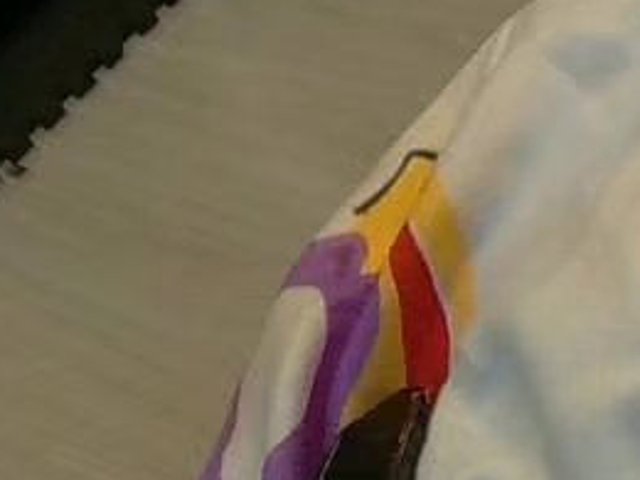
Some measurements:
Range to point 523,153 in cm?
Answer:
12.0 cm
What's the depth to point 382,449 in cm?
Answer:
9.2 cm
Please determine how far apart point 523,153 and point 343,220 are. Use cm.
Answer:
2.9 cm
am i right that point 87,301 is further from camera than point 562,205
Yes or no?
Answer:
yes
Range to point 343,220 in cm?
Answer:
13.9 cm
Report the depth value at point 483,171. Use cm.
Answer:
12.3 cm
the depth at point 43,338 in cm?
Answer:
98.2 cm
